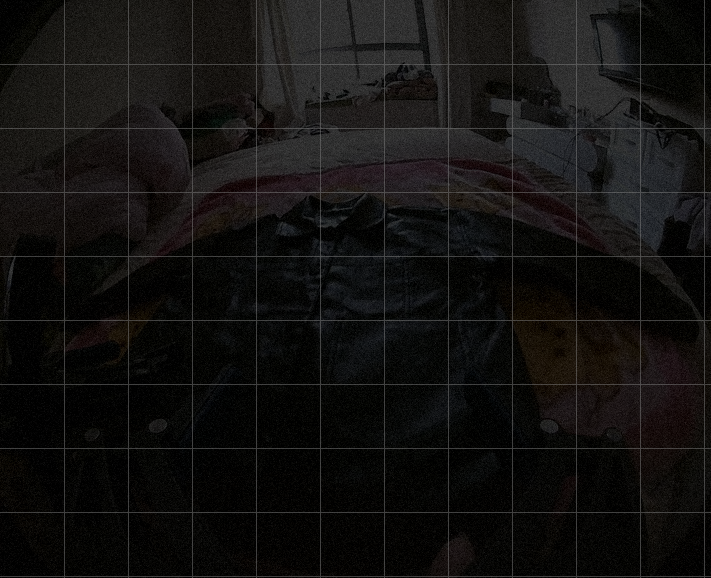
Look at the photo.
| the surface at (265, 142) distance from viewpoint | 205.1 centimetres. |
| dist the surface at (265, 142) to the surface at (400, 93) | 152.7 centimetres. |
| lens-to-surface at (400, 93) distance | 230.2 centimetres. |
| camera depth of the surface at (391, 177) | 68.1 centimetres. |
